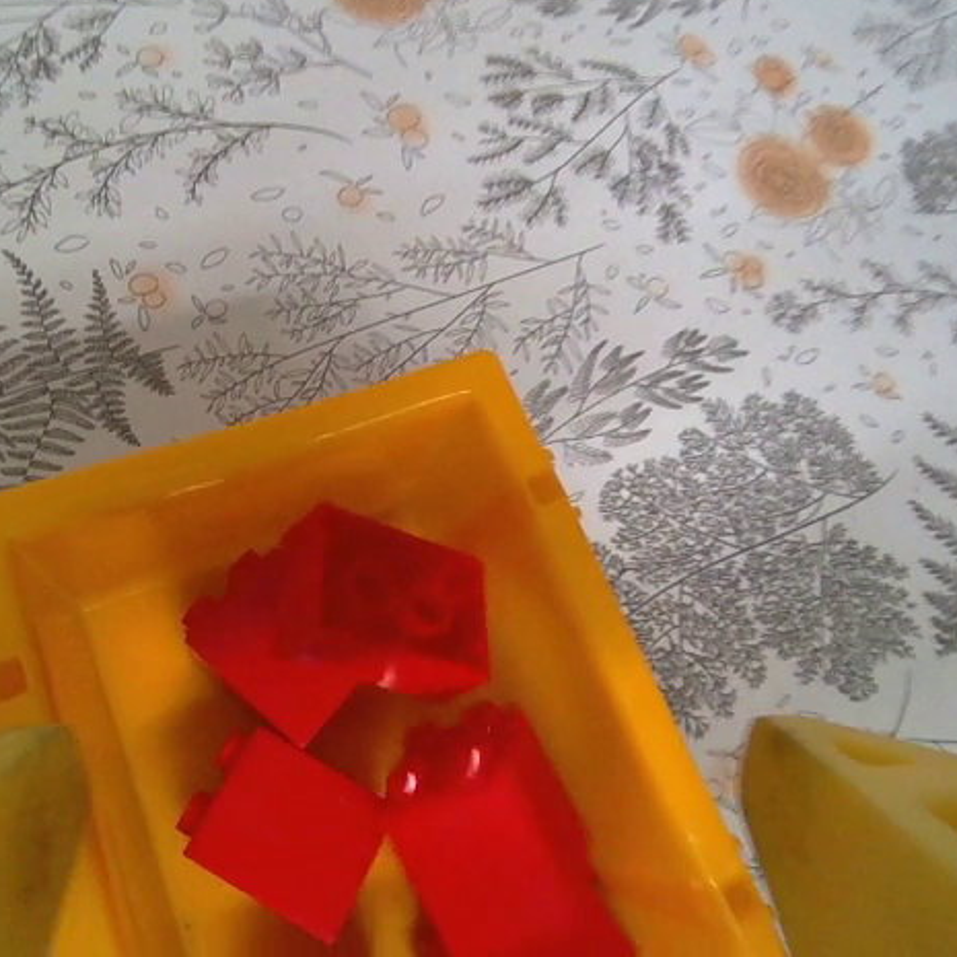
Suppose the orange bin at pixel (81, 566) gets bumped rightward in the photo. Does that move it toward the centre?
yes
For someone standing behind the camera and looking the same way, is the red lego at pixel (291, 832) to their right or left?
left
